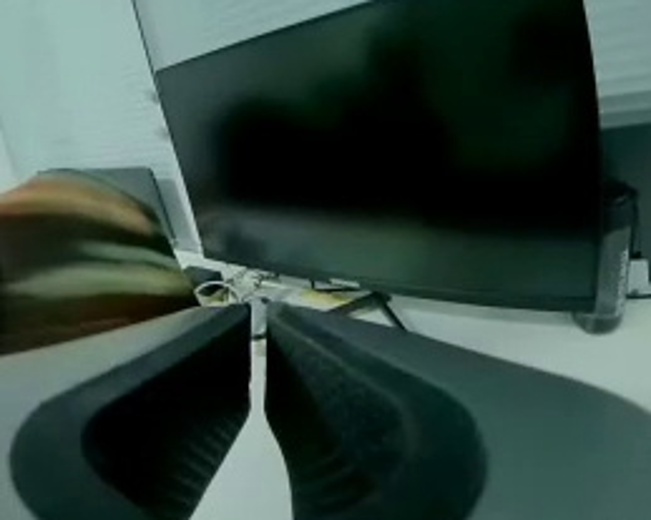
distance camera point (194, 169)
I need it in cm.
Roughly 59.9 centimetres.
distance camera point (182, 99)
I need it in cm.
Roughly 53.4 centimetres.
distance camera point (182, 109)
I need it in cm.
Roughly 54.5 centimetres.
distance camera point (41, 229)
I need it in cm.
Roughly 20.3 centimetres.
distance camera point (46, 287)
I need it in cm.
Roughly 20.3 centimetres.
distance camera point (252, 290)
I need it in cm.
Roughly 73.1 centimetres.
